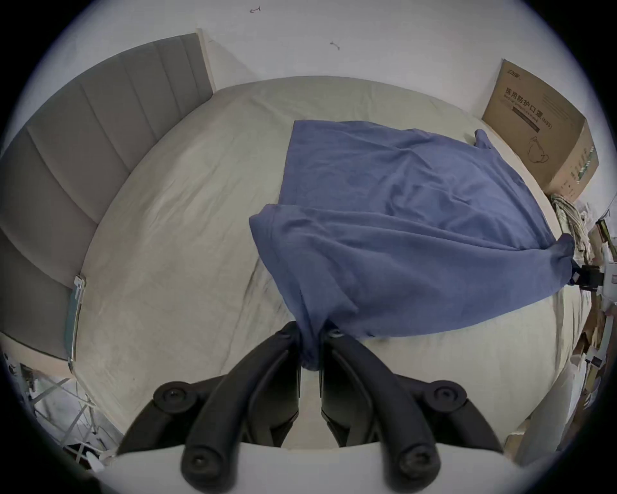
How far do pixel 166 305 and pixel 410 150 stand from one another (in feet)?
1.321

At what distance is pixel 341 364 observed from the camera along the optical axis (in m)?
0.068

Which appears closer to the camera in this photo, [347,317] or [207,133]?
[347,317]

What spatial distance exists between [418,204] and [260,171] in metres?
0.211

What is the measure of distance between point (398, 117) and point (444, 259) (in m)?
0.391

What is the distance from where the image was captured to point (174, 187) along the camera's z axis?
0.774ft

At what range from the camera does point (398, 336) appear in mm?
137

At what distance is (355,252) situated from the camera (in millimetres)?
155

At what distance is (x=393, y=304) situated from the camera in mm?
140

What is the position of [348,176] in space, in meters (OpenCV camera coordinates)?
(0.051, -0.092, 0.221)

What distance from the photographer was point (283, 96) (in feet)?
1.351

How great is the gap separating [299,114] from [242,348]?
1.399 ft

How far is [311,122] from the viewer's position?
0.997 ft

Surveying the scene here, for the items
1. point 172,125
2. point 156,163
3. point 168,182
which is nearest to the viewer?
point 168,182

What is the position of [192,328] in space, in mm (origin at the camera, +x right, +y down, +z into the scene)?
(-112, 78, 142)

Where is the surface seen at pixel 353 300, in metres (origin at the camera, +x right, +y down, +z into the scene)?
(0.036, 0.042, 0.139)

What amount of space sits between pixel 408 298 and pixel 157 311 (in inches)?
9.97

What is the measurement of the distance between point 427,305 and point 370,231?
0.293 ft

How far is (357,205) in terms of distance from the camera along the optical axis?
19.6 centimetres

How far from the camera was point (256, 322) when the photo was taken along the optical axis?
5.79 inches

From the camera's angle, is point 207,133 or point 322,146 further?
point 207,133

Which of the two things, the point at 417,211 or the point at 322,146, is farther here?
the point at 322,146

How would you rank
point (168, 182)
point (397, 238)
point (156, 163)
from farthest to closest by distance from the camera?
point (156, 163) > point (168, 182) > point (397, 238)
